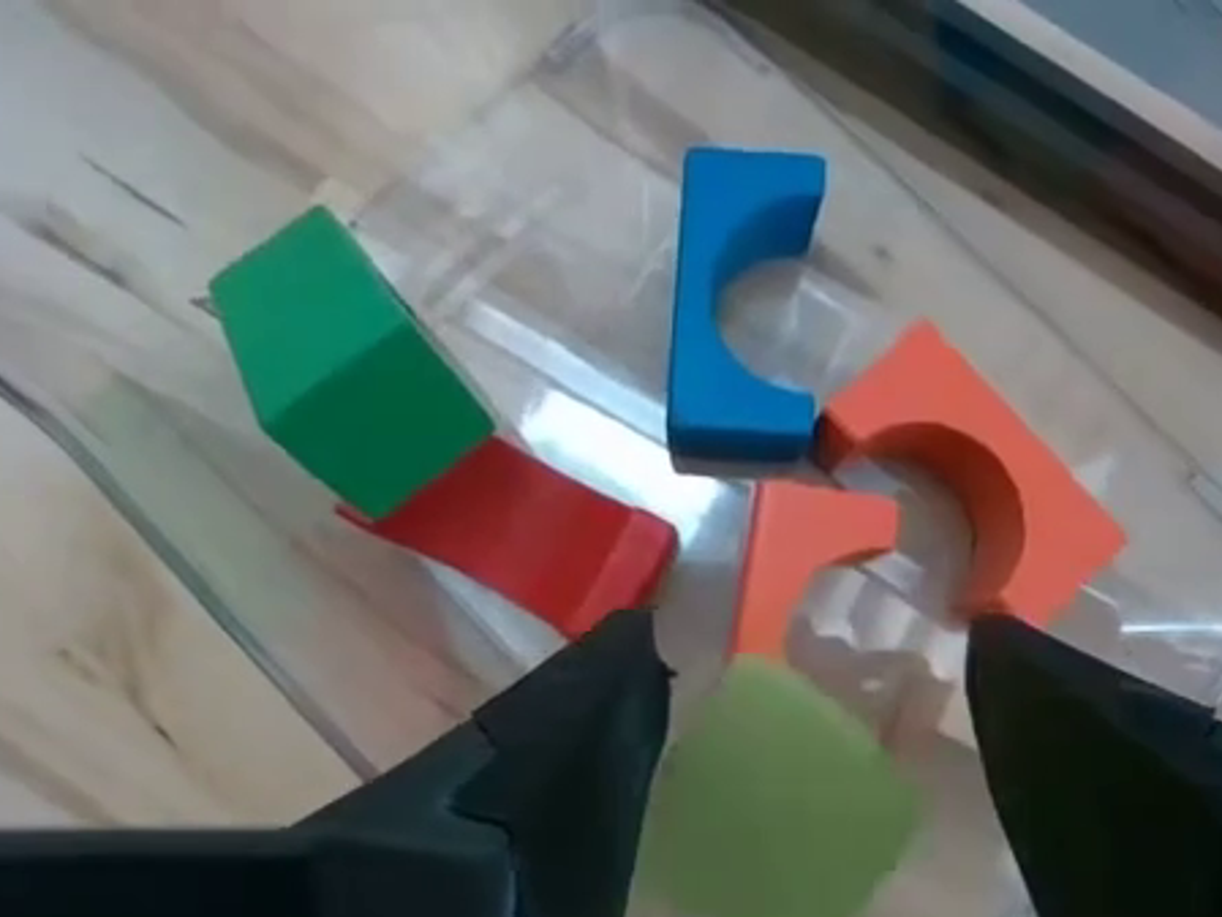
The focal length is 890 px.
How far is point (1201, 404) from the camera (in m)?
0.216
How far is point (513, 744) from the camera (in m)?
0.071
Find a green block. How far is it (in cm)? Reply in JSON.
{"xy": [368, 406], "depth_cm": 15.4}
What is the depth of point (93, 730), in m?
0.194
